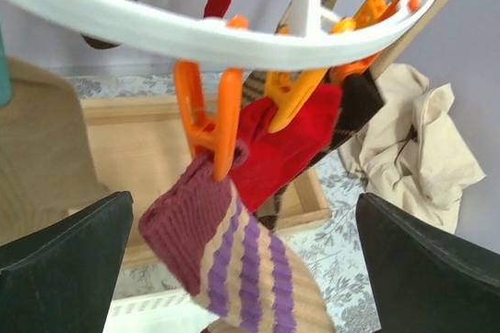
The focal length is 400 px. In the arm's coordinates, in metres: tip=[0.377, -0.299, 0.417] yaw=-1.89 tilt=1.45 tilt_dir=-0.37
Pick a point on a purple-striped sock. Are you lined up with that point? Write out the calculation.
Purple-striped sock: at (227, 247)
Going straight down, the gripper lands at: (203, 250)
Offset right in the picture ≈ 0.016 m
Offset up in the picture ≈ 0.006 m
Picture right, in the arm's axes = (cos(yaw), sin(yaw)) = (cos(-1.89), sin(-1.89)) = (-0.314, -0.949)
Picture up, in the arm's axes = (-sin(yaw), cos(yaw)) = (0.949, -0.314)
Move = offset right × picture right + offset up × picture up = 0.016 × (-0.314, -0.949) + 0.006 × (0.949, -0.314) = (0.001, -0.017) m
Goal = tip + move = (0.377, -0.299) + (0.001, -0.017) = (0.378, -0.316) m
Distance to move = √(0.001² + (-0.017)²) = 0.017 m
Lined up (within 0.02 m)? 0.017 < 0.02, so yes
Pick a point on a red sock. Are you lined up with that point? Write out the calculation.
Red sock: at (283, 147)
Going straight down, the gripper lands at: (203, 250)
Offset right in the picture ≈ 0.049 m
Offset up in the picture ≈ 0.073 m
Picture right, in the arm's axes = (cos(yaw), sin(yaw)) = (cos(-1.89), sin(-1.89)) = (-0.314, -0.949)
Picture up, in the arm's axes = (-sin(yaw), cos(yaw)) = (0.949, -0.314)
Move = offset right × picture right + offset up × picture up = 0.049 × (-0.314, -0.949) + 0.073 × (0.949, -0.314) = (0.054, -0.069) m
Goal = tip + move = (0.377, -0.299) + (0.054, -0.069) = (0.431, -0.368) m
Distance to move = √(0.054² + (-0.069)²) = 0.088 m
Lined up (within 0.02 m)? 0.088 ≥ 0.02, so no
